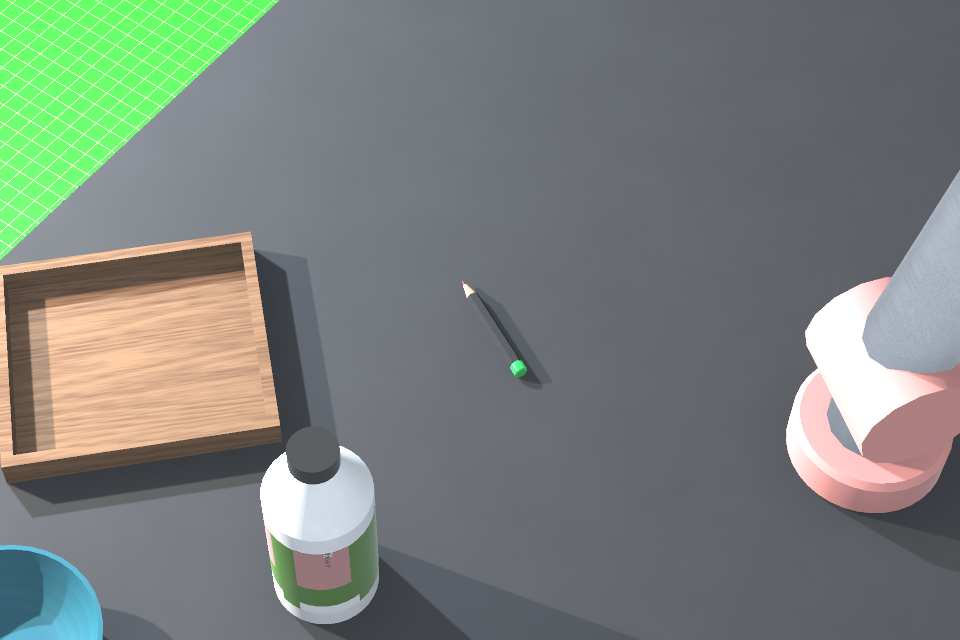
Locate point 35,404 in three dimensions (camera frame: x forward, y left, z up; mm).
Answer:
(1225, 292, -56)

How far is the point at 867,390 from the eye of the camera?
111.0 centimetres

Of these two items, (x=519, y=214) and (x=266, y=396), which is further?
(x=519, y=214)

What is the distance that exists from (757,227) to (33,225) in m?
1.335

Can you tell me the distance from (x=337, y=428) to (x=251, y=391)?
64 mm

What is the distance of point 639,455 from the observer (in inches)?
47.82

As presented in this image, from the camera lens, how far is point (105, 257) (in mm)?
1274

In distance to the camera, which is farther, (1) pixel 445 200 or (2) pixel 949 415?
(1) pixel 445 200

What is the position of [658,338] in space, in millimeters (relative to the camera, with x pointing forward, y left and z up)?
(1268, -121, -13)

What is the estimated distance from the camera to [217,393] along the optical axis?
1233mm

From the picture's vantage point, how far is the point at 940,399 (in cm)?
110.2

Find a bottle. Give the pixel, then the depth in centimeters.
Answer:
(321, 528), 105.1 centimeters

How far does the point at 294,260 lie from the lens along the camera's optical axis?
1300mm

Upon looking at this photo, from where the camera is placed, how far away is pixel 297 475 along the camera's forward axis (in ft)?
3.391

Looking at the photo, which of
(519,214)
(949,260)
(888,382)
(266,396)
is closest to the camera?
(949,260)

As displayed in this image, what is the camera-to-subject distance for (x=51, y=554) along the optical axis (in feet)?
3.711

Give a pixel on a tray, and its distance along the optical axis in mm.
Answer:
[133,358], 1247 mm

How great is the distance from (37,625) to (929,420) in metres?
0.554

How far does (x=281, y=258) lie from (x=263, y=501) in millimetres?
278
